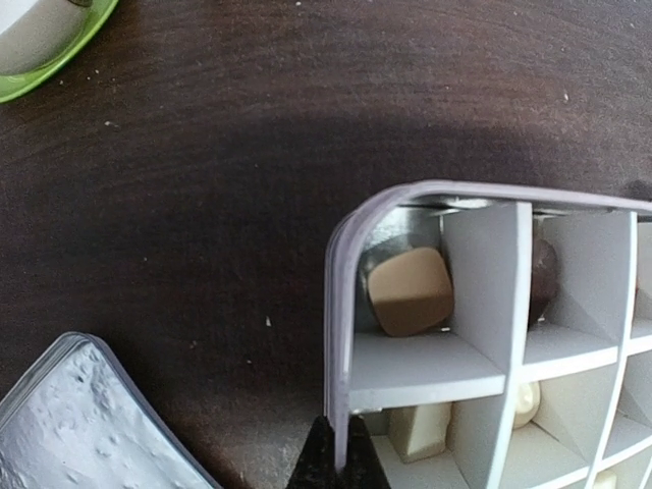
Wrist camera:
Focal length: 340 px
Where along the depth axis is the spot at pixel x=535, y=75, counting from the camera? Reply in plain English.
Roughly 19.3 cm from the viewpoint.

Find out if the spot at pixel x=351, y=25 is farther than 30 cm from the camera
no

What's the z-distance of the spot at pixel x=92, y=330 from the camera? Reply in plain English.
Roughly 14.9 cm from the viewpoint.

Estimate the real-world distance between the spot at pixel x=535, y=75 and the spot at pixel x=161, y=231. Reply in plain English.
26.1 cm

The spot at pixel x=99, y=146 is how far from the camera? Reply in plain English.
Somewhere near 16.3 cm.

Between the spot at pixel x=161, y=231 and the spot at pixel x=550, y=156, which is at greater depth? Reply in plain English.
The farther one is the spot at pixel x=550, y=156.

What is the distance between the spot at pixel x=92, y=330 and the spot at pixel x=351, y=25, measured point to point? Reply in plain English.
Around 23.7 cm.

